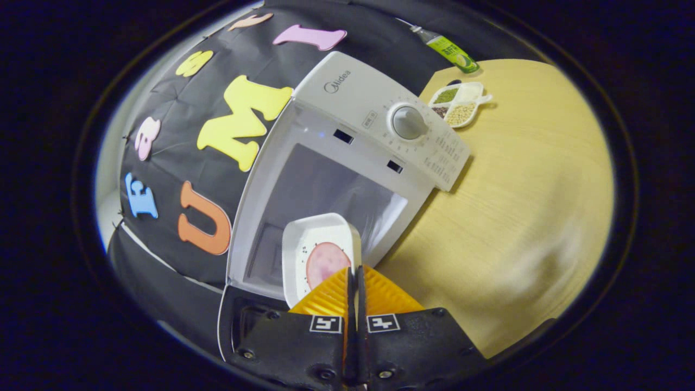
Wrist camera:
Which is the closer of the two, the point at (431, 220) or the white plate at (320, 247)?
the white plate at (320, 247)
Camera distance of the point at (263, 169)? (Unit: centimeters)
17.4 centimeters
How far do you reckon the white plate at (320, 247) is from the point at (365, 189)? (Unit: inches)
6.8 inches
